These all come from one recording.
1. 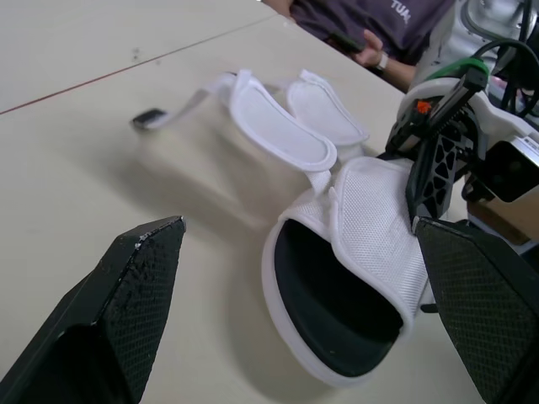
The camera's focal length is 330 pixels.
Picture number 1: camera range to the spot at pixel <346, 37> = 954 mm
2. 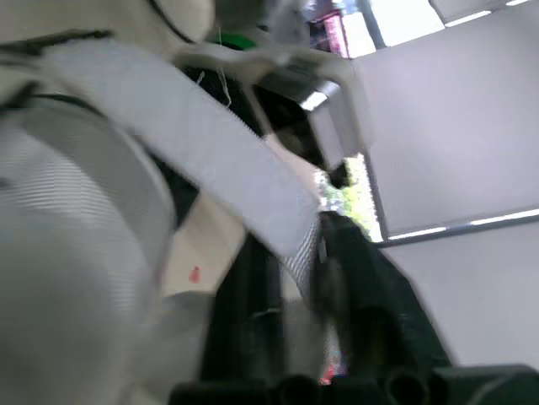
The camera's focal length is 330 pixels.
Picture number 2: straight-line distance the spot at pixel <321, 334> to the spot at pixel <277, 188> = 34 mm
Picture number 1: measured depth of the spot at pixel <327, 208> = 193 mm
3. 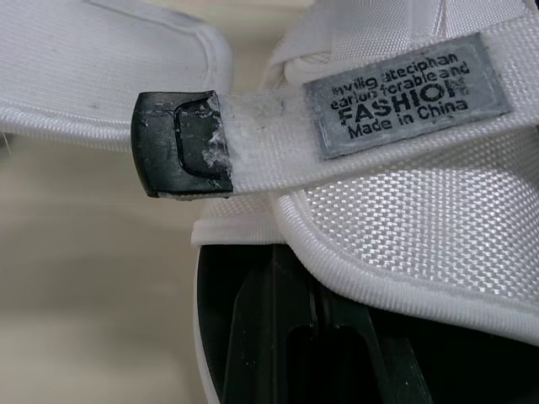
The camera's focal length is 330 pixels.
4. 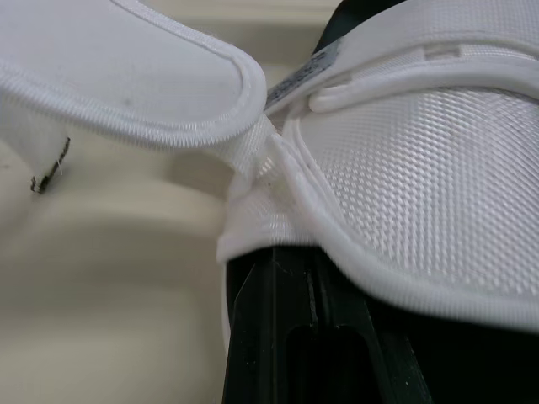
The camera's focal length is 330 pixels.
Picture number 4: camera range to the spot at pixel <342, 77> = 84 mm
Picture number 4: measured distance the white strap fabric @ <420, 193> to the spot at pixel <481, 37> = 42 mm
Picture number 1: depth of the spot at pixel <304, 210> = 194 mm
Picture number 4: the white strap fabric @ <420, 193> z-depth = 63 mm
